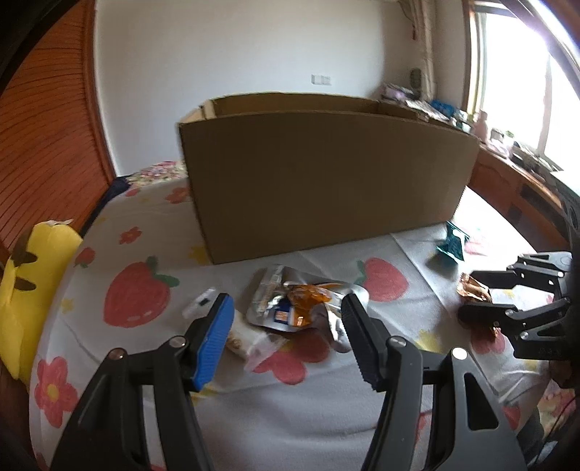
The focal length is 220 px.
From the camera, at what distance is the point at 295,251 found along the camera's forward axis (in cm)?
19.9

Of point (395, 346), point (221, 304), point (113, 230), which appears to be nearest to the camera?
point (395, 346)

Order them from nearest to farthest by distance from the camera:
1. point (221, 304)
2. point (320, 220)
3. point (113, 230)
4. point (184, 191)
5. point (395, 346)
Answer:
point (395, 346) < point (221, 304) < point (320, 220) < point (113, 230) < point (184, 191)

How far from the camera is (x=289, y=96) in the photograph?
0.302 m

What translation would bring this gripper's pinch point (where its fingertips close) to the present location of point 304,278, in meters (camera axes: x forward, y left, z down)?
(0.044, -0.013, -0.004)

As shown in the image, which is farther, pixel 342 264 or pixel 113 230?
pixel 113 230

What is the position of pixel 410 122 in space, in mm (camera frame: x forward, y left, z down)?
(135, -94, -90)

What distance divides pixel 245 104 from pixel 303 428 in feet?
1.252

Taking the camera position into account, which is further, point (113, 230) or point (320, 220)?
point (113, 230)

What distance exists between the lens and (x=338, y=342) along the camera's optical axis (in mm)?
126

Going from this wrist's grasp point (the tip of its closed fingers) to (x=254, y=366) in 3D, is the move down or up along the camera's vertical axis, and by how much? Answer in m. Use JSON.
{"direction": "down", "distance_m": 0.042}

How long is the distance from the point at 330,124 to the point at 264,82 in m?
1.816

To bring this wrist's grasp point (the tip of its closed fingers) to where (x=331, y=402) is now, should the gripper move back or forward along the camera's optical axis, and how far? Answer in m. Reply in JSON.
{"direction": "back", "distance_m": 0.029}

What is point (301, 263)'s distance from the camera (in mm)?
189

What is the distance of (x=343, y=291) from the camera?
0.163 metres

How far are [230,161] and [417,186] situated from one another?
16.8 centimetres

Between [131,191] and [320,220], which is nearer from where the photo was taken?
[320,220]

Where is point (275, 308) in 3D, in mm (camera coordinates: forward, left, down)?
(141, 8, 45)

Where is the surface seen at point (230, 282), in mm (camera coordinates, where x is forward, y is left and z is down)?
(173, 47, 34)

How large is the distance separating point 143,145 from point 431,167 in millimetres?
2091

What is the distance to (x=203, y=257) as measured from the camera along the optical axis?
0.194 meters

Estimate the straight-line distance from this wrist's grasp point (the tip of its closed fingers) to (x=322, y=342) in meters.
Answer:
0.040

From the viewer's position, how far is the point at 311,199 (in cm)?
16.5

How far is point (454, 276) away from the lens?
6.78 inches

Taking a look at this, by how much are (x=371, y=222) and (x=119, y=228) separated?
30.0 cm

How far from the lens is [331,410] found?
0.097 m

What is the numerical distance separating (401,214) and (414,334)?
120 millimetres
